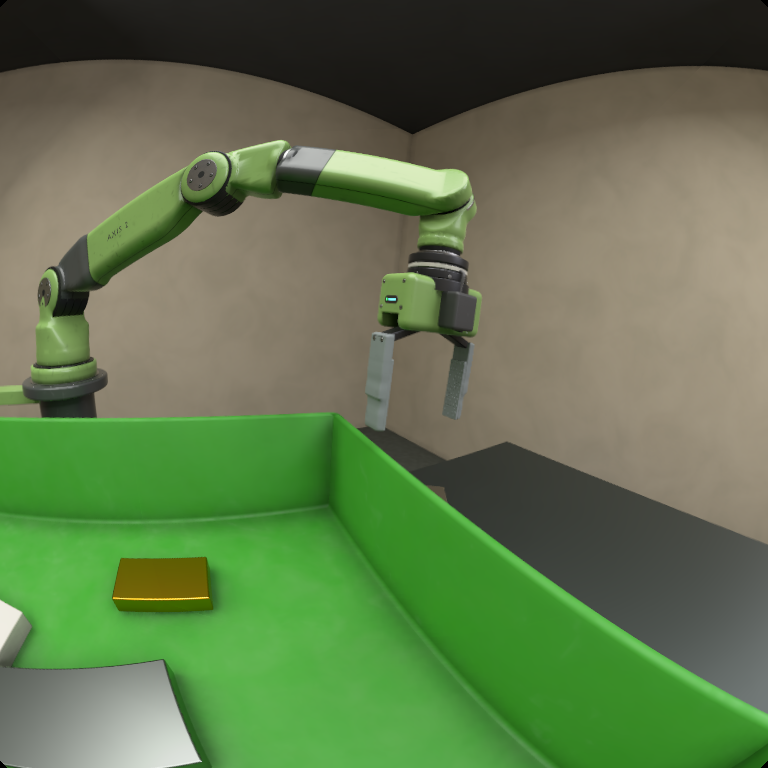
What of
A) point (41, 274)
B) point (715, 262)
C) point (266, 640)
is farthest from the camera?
point (41, 274)

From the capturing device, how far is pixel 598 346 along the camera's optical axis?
1.533m

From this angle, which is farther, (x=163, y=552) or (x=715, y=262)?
(x=715, y=262)

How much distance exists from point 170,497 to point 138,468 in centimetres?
5.5

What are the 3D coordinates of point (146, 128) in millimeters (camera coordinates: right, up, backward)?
(-1650, 1775, -1309)

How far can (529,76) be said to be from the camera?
1385 millimetres

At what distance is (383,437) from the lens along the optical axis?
9.439 feet

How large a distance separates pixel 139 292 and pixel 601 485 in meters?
2.508

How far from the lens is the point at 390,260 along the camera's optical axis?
9.246 ft

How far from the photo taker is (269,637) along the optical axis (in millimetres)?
209

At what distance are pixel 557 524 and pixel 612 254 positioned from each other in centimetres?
168.1

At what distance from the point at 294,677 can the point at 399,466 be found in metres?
0.209

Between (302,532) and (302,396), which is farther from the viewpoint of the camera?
(302,396)

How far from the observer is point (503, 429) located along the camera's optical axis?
2083mm

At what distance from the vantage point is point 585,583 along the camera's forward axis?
11.71 inches

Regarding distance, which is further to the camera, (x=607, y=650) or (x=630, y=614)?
(x=630, y=614)

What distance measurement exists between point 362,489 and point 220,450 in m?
0.175

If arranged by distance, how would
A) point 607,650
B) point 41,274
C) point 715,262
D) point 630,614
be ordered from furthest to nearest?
1. point 41,274
2. point 715,262
3. point 630,614
4. point 607,650

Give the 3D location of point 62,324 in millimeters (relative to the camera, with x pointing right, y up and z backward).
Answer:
(-496, 92, -318)

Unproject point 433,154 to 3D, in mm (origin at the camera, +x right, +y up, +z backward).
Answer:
(448, 2075, -2401)

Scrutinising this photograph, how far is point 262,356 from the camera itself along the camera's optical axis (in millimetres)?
2334

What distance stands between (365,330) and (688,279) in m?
2.462

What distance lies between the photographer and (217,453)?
1.132 feet
